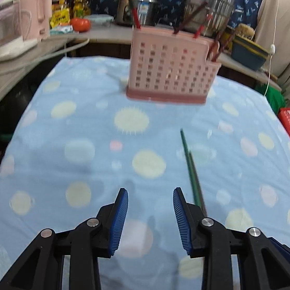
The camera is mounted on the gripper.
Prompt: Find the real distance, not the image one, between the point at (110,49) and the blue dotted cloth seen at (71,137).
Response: Close to 55.8 cm.

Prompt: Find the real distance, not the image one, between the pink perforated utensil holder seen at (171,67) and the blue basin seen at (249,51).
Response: Close to 63.4 cm.

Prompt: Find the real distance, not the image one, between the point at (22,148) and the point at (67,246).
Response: Close to 23.0 cm.

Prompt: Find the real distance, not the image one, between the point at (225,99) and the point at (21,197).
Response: Close to 49.3 cm.

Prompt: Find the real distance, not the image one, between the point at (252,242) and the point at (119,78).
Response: Close to 40.5 cm.

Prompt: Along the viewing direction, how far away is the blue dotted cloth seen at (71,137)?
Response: Close to 24.2 cm.

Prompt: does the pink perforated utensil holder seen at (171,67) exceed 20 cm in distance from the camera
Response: yes

